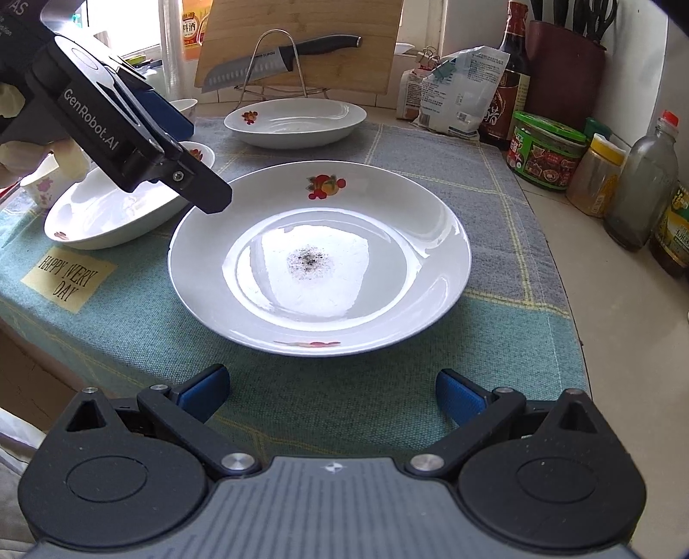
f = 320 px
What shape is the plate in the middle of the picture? The plate is round.
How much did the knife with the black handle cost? I can't tell what the knife cost from this photo.
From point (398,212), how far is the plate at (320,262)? 0.074 m.
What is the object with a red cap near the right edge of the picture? It's a clear bottle.
